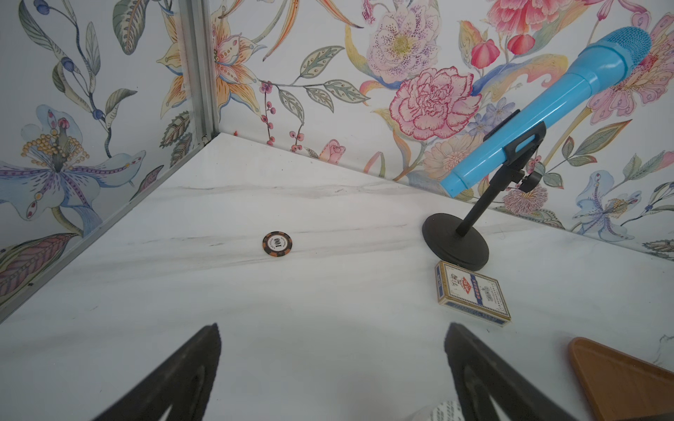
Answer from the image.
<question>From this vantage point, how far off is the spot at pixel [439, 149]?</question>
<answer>From where the picture was taken, the spot at pixel [439, 149] is about 19.8 in away.</answer>
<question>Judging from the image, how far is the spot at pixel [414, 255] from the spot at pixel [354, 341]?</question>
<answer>The spot at pixel [414, 255] and the spot at pixel [354, 341] are 6.6 in apart.</answer>
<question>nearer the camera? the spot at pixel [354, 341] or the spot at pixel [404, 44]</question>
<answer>Between the spot at pixel [354, 341] and the spot at pixel [404, 44], the one more in the foreground is the spot at pixel [354, 341].</answer>
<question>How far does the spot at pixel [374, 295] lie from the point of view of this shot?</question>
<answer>The distance between the camera and the spot at pixel [374, 295] comes out to 12.0 in.</answer>
